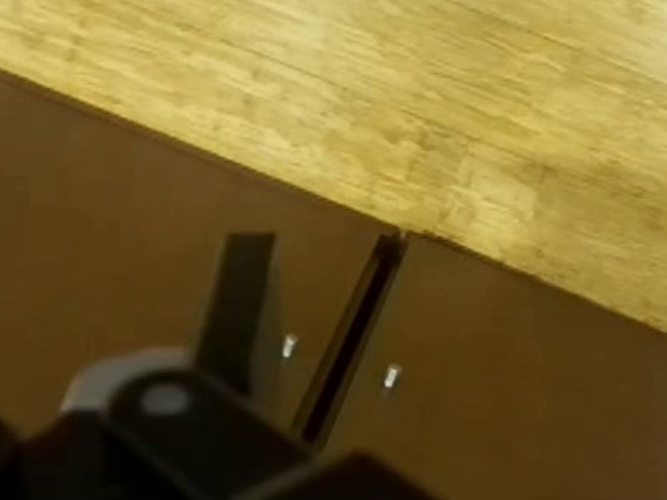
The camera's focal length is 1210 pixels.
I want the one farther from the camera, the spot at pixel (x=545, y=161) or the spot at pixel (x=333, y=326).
the spot at pixel (x=545, y=161)
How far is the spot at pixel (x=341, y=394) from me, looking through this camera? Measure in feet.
about 3.4 ft
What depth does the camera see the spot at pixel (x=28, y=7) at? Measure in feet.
about 4.8 ft
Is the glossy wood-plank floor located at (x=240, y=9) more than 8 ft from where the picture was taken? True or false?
false
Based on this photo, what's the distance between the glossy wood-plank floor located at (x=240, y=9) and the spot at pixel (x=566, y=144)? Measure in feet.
about 1.4 ft
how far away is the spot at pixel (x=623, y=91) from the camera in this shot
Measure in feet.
about 4.5 ft
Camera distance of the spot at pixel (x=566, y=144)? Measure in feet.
about 4.6 ft
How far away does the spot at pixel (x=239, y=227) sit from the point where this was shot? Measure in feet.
about 4.3 ft
